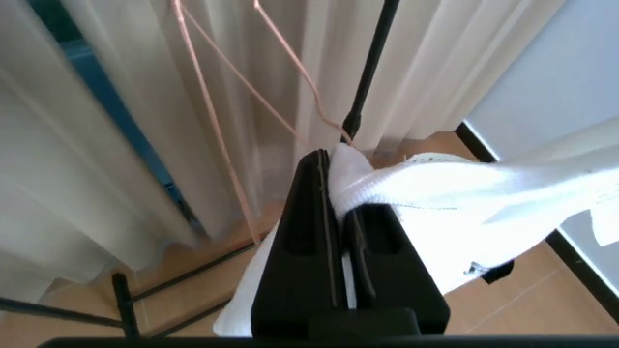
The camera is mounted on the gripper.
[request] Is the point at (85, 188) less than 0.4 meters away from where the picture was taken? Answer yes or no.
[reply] No.
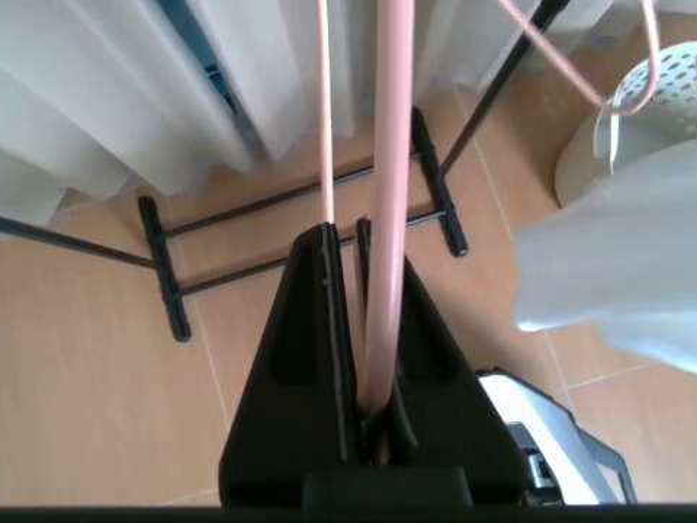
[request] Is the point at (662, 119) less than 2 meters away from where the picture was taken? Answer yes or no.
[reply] Yes.
